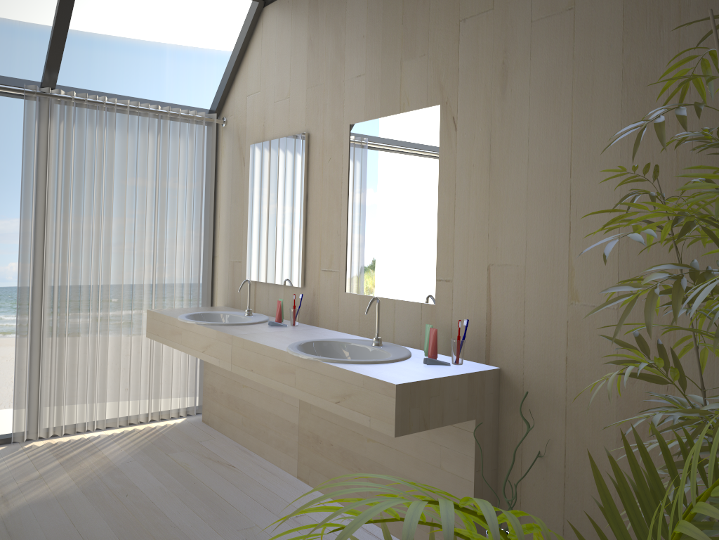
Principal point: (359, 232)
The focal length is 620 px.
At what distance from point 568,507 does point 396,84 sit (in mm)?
1899

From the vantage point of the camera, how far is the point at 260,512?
2.83 meters

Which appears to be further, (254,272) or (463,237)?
(254,272)

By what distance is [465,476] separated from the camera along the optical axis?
7.64ft

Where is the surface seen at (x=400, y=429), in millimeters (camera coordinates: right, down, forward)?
(137, 655, 2075)

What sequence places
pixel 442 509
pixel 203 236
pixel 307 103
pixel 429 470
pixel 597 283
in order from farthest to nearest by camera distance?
pixel 203 236, pixel 307 103, pixel 429 470, pixel 597 283, pixel 442 509

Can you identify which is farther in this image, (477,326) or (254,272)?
(254,272)

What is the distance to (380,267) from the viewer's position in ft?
9.76

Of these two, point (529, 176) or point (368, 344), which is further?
point (368, 344)

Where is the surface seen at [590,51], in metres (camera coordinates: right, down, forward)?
(0.79, -0.62, 2.13)

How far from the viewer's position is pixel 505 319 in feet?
7.79

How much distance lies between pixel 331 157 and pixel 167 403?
81.3 inches

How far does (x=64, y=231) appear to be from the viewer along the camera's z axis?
3.76 metres

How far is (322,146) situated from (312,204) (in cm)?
33

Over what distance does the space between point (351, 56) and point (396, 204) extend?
2.83 feet

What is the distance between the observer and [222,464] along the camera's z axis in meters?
3.42

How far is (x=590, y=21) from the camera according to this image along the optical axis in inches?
83.7

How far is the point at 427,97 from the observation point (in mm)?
2754

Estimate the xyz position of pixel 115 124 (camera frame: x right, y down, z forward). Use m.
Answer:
(-1.53, -0.67, 3.89)

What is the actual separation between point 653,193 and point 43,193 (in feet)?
11.2

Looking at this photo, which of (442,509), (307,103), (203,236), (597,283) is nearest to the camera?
(442,509)

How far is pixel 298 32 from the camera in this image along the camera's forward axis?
11.9 ft

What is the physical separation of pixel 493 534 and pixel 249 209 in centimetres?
358
